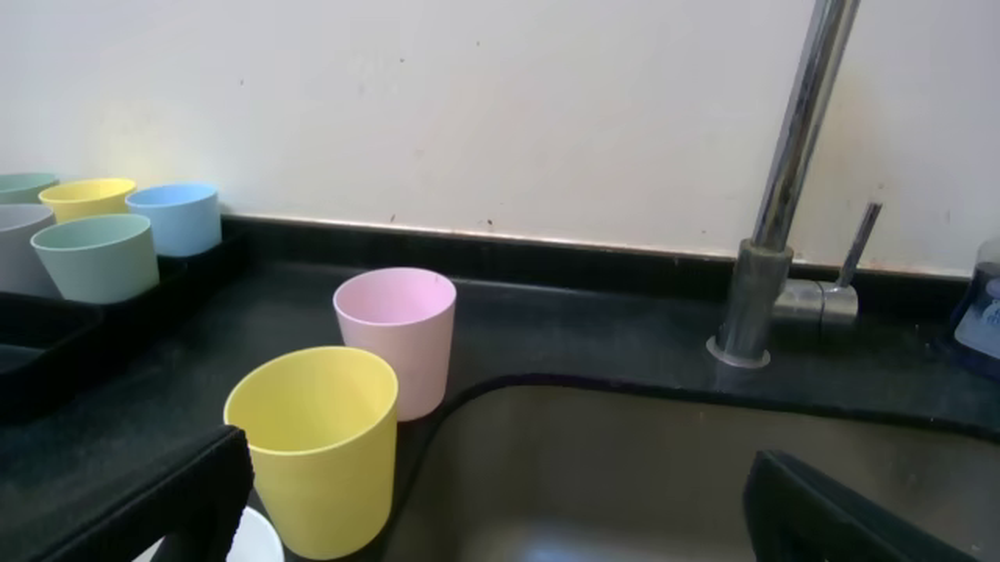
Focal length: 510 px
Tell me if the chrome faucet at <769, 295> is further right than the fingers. yes
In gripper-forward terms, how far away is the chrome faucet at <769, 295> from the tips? 26 centimeters
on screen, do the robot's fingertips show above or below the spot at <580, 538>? above
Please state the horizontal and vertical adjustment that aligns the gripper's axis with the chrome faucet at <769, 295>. right: 19 centimeters, down: 10 centimeters
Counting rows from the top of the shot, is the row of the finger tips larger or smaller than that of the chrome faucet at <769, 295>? larger
